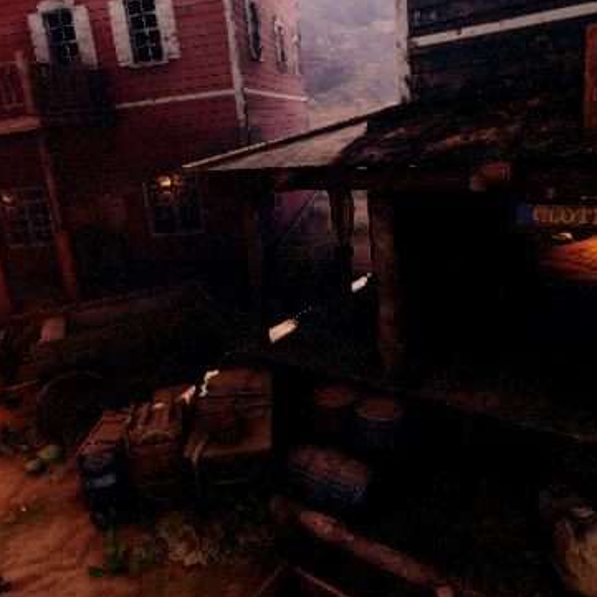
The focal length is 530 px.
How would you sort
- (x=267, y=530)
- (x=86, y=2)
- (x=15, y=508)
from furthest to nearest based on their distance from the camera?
(x=86, y=2)
(x=15, y=508)
(x=267, y=530)

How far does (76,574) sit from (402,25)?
7.55 meters

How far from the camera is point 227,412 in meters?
6.71

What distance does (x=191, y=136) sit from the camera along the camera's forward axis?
12.1 meters

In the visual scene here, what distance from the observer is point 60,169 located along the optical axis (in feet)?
41.9

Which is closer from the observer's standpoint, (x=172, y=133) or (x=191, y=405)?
(x=191, y=405)

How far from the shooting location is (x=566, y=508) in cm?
518

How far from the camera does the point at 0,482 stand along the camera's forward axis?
730 centimetres

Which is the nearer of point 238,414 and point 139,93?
point 238,414

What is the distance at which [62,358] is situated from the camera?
24.9 feet

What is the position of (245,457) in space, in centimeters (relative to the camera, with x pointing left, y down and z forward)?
(60, 172, 597)

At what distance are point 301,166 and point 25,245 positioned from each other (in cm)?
1054

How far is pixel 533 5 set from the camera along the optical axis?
5.91 metres

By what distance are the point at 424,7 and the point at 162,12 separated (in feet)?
22.9

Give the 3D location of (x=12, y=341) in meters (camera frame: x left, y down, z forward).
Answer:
(6.25, 0.90, 11.48)

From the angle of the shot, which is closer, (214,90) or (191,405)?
(191,405)

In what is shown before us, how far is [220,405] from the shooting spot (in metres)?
6.89

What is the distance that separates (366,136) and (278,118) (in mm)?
10401

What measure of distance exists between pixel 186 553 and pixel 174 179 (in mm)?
9076

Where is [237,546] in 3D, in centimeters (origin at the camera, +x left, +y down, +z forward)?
(66, 259, 578)

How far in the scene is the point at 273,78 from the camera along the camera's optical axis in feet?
50.6

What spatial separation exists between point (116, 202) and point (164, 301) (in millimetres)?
4642

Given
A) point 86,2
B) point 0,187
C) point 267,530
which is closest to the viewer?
point 267,530
